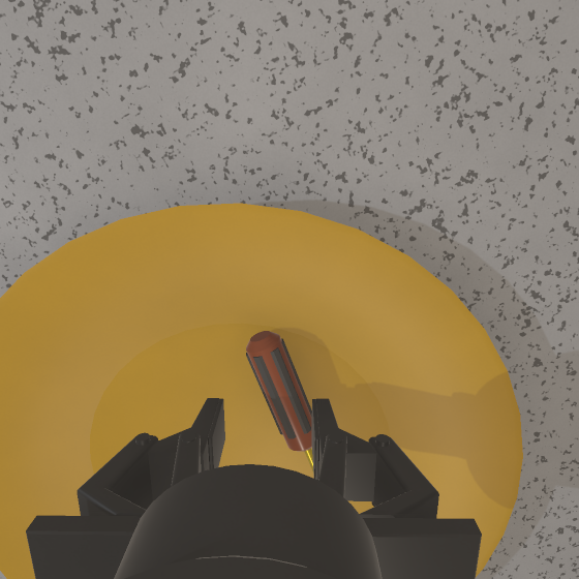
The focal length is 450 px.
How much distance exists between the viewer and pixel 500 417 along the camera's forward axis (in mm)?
183

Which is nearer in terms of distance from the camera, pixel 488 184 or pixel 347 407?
pixel 488 184

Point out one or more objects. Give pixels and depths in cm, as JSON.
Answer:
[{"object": "screwdriver", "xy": [282, 390], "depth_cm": 17.8}, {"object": "plate", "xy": [186, 333], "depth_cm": 18.7}]

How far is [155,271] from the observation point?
16.8 cm

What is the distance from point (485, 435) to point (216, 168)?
155 mm

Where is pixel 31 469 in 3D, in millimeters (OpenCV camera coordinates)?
(-115, 80, 199)

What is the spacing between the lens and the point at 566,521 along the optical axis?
22.4 cm

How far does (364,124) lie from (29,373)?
0.541ft

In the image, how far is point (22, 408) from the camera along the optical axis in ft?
0.615

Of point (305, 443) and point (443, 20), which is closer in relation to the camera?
point (443, 20)

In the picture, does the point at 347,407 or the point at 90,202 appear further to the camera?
the point at 347,407

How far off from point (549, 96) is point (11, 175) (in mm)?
202

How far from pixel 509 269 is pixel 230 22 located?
0.142 meters

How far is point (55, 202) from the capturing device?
0.569 ft

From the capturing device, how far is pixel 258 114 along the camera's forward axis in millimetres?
164

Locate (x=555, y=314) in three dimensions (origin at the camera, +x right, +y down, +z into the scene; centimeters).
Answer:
(11.3, 1.1, 18.9)

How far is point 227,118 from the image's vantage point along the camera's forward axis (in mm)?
164

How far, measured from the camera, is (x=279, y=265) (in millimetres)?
167
